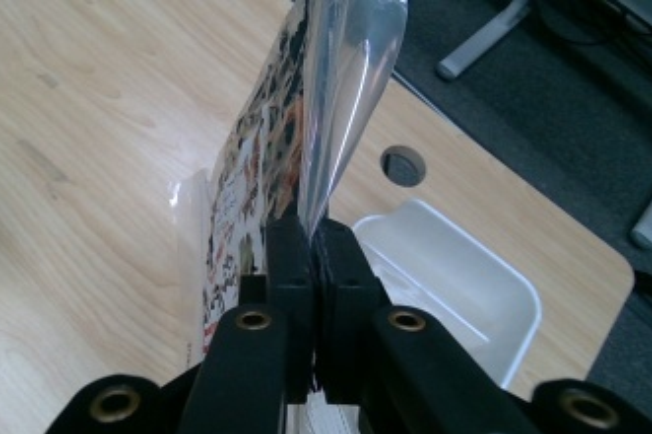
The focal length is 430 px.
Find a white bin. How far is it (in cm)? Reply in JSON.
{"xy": [452, 287], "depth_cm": 34.6}
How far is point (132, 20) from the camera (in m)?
0.455
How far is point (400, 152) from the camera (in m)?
0.450
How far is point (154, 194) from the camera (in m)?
0.392
